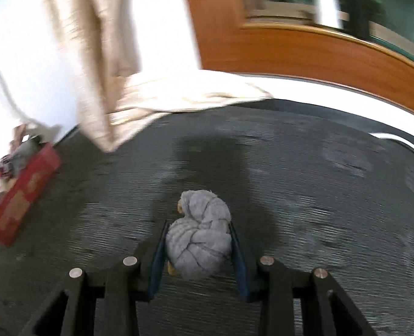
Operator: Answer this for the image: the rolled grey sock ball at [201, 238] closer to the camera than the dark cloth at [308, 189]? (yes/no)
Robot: Yes.
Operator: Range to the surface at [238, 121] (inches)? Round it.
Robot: 12 in.
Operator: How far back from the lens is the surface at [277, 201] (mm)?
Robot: 184 mm.
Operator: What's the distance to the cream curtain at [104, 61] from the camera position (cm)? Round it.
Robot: 27 cm.
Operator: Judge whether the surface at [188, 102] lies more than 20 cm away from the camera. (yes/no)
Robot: Yes.
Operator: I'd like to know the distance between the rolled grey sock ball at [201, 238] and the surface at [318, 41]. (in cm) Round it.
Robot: 37 cm.
